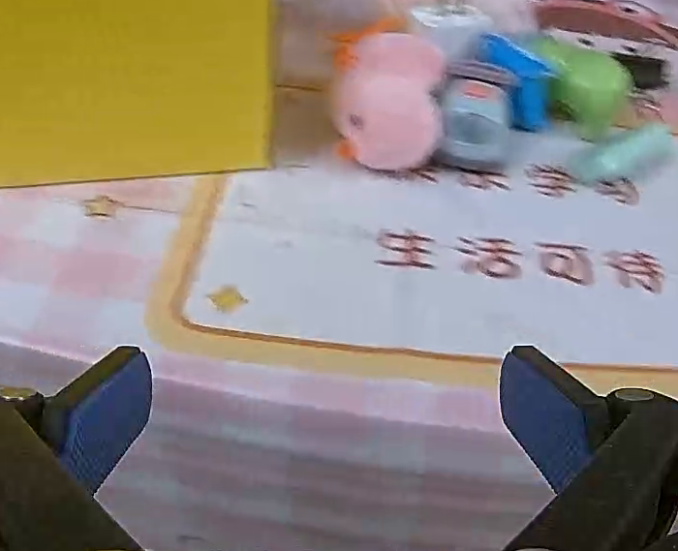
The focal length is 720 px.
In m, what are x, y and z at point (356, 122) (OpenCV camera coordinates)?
(0.009, -0.073, 0.339)

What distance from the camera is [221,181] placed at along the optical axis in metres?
0.34

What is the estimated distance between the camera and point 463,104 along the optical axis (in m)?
0.34

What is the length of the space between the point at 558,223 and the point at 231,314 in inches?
6.44

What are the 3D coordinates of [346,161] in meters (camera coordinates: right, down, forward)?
(0.004, -0.058, 0.363)

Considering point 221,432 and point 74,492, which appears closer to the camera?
point 74,492

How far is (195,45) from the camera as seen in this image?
0.30 meters

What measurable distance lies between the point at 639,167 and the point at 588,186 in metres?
0.04

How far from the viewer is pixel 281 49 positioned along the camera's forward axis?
0.44 meters

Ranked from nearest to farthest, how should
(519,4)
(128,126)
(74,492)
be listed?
(74,492) → (128,126) → (519,4)

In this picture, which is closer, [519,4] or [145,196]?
[145,196]

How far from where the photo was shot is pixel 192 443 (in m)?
0.27

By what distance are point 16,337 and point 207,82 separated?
0.14m

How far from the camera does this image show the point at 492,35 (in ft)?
1.26

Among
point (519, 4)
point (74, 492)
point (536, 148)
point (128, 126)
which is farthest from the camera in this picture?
point (519, 4)

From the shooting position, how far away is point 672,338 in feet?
0.95

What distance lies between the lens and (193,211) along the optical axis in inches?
12.82

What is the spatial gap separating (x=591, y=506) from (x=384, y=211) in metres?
0.27

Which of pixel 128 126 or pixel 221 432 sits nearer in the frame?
pixel 221 432

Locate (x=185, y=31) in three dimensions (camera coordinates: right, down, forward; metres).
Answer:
(-0.066, -0.104, 0.293)

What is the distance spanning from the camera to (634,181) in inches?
14.57

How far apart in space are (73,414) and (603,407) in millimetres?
78

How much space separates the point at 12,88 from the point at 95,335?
0.388 feet
